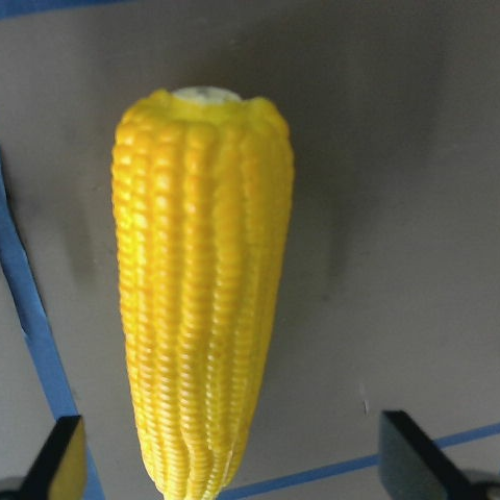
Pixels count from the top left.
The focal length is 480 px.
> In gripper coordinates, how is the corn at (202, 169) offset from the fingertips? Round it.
left 1 cm, then up 8 cm, then back 4 cm
